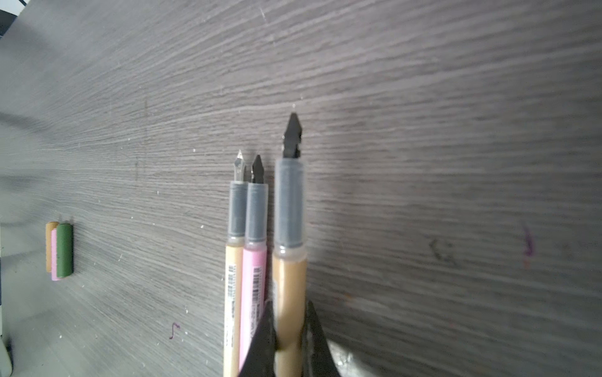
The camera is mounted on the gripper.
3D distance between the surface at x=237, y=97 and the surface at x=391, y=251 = 11 cm
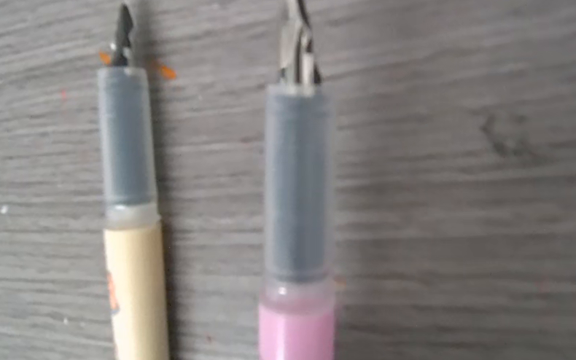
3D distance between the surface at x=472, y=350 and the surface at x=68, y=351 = 10 cm
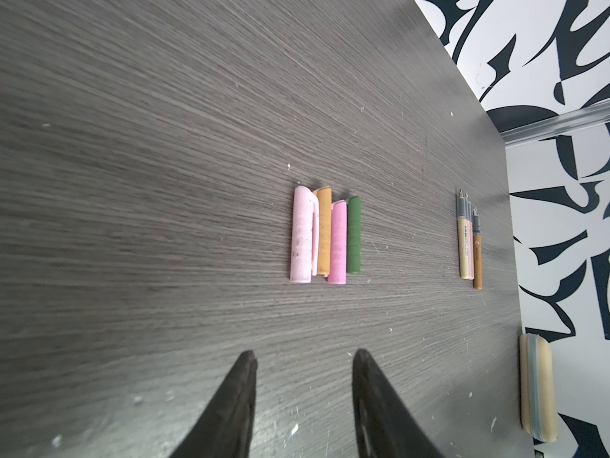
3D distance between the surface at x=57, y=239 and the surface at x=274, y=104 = 13 cm
